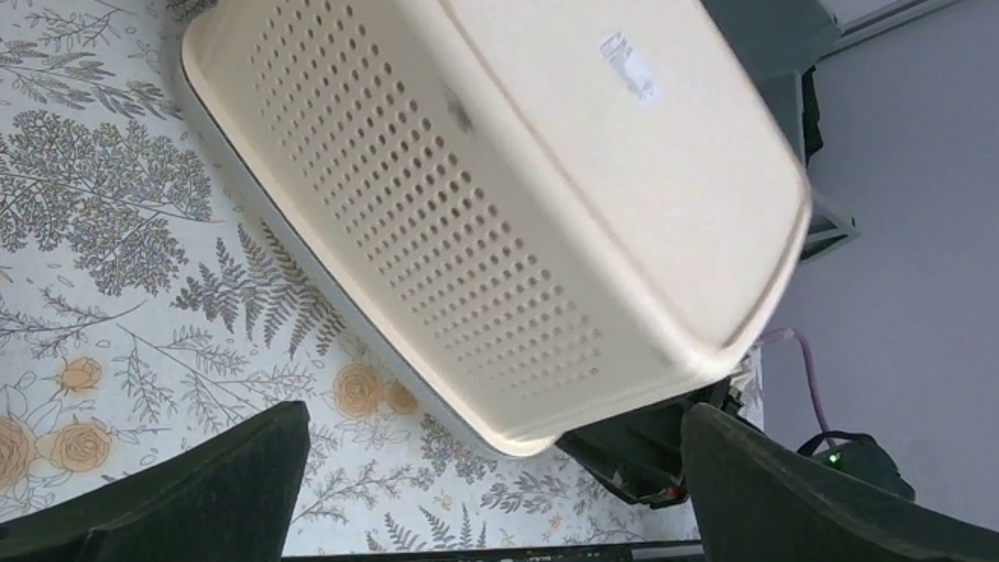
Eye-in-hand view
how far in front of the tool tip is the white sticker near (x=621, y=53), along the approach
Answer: 24 centimetres
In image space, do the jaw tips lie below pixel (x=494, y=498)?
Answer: no
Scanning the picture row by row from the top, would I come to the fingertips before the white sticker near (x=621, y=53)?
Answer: no
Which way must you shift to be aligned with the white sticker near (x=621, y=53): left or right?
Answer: right
